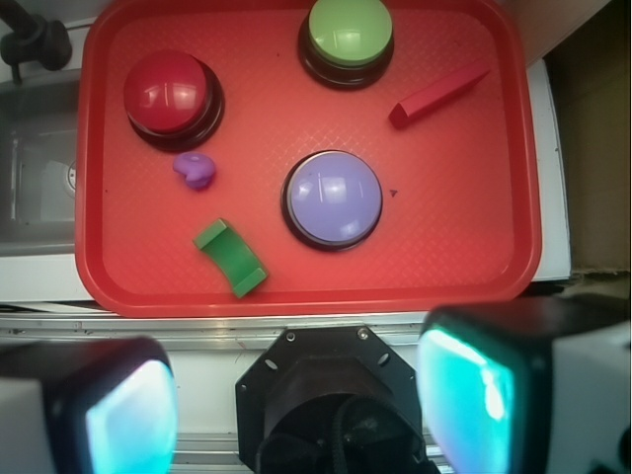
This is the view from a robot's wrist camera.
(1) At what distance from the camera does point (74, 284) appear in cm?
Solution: 28
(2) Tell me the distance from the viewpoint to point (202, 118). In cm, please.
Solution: 27
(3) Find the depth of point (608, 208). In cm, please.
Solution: 27
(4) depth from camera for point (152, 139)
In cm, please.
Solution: 28
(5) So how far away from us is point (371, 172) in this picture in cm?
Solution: 27
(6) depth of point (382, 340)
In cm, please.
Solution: 27
